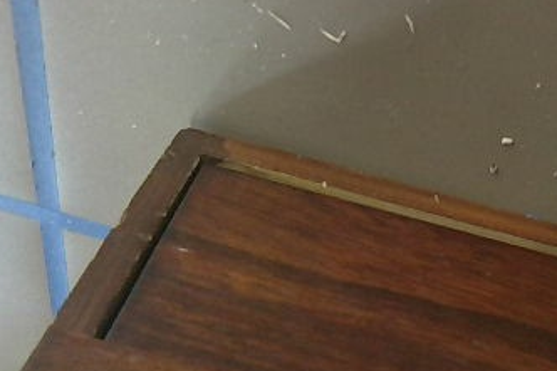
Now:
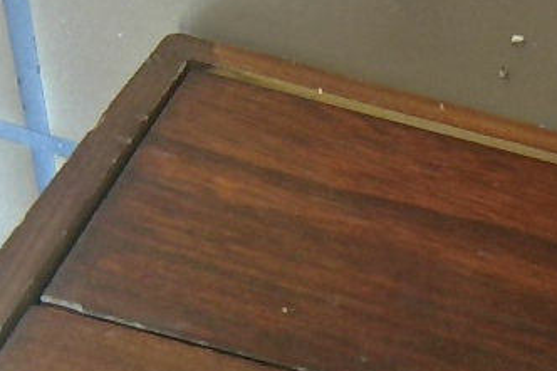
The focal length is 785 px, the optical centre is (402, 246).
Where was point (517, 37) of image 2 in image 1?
[507, 139]
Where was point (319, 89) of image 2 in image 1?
[323, 183]
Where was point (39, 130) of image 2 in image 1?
[50, 207]
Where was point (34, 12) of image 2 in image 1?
[52, 104]
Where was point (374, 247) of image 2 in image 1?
[379, 339]
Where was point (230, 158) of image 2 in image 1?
[243, 253]
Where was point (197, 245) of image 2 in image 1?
[216, 341]
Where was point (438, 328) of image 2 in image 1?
out of view
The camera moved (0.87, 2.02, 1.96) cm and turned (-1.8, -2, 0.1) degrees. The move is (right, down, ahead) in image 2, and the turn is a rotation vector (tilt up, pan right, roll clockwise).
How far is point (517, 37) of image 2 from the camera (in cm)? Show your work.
Same point in image 1: (507, 139)
Lens distortion: small
Without the rotation = (507, 139) rotated by (1.8, 2, -0.1) degrees = (535, 113)
Parallax in y = 113 - 37 = 76 px
Pixels from centre = 113 - 246 = -133 px
Depth = (focal length * move down - pixels from centre * move ahead) / parallax = (785 * 2.02 - (-133) * 1.96) / 76 = (1585.7 - (-260.68)) / 76 = 1846.38 / 76 = 24.3 cm
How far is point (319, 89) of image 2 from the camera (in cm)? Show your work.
Same point in image 1: (323, 183)
Lens distortion: small
Without the rotation = (323, 183) rotated by (1.8, 2, -0.1) degrees = (350, 158)
Parallax in y = 158 - 89 = 69 px
Pixels from centre = 158 - 246 = -88 px
Depth = (focal length * move down - pixels from centre * move ahead) / parallax = (785 * 2.02 - (-88) * 1.96) / 69 = (1585.7 - (-172.48)) / 69 = 1758.18 / 69 = 25.5 cm
